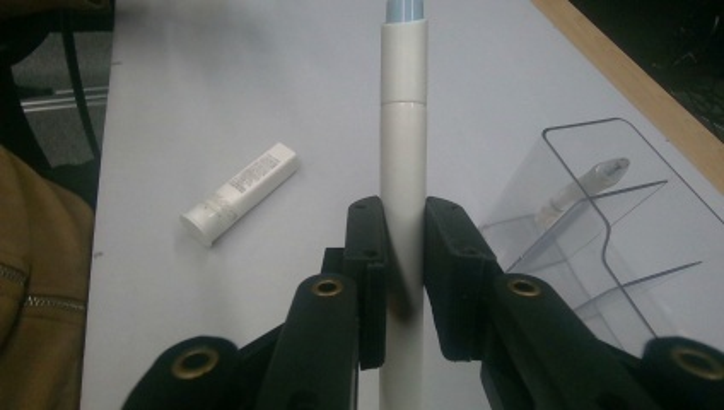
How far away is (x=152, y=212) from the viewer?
256 mm

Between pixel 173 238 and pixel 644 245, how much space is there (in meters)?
0.291

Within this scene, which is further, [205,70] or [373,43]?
[373,43]

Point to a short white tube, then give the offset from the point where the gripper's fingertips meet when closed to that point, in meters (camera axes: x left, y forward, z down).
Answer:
(241, 193), offset (0.090, 0.136, -0.014)

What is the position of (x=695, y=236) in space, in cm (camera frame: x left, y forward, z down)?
(-16.9, 18.6, 1.6)

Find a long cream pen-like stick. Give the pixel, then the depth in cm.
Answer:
[403,146], 9.6 cm

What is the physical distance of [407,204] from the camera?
0.320 ft

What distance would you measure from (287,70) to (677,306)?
0.345m

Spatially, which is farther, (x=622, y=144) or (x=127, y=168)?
(x=127, y=168)

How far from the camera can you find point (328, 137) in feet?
1.037

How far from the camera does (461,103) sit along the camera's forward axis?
36.3cm

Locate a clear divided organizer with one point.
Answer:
(615, 231)

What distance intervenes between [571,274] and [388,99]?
156 millimetres

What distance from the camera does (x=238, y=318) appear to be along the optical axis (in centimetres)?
22.4

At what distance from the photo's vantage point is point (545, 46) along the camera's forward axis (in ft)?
1.443

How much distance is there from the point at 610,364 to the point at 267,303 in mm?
207

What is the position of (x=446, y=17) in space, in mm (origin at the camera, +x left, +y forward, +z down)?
(-103, 450, -228)

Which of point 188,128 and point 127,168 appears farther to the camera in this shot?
point 188,128

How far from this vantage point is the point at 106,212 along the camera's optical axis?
25.2 cm

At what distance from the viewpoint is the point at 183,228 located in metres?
0.253
